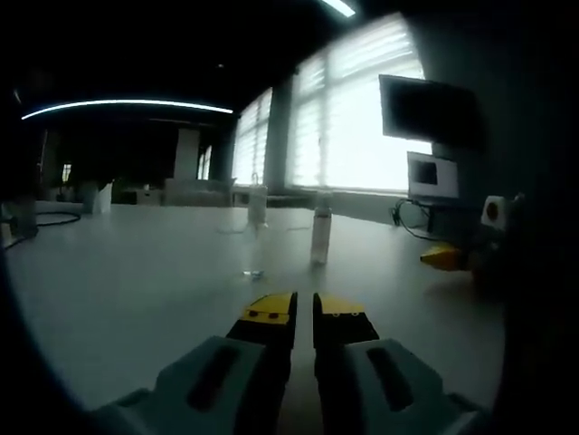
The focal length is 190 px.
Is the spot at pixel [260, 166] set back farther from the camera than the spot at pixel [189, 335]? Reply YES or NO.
YES.
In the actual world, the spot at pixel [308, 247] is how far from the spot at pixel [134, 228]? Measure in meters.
0.486 m.
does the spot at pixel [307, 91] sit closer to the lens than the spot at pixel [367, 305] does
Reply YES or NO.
NO.
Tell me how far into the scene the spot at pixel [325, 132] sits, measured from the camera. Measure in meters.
1.858 m.
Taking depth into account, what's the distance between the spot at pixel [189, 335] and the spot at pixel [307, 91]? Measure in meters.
2.562 m.
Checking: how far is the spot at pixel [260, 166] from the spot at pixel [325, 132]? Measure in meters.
1.493 m.
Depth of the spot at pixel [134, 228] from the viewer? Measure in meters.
0.392 m.
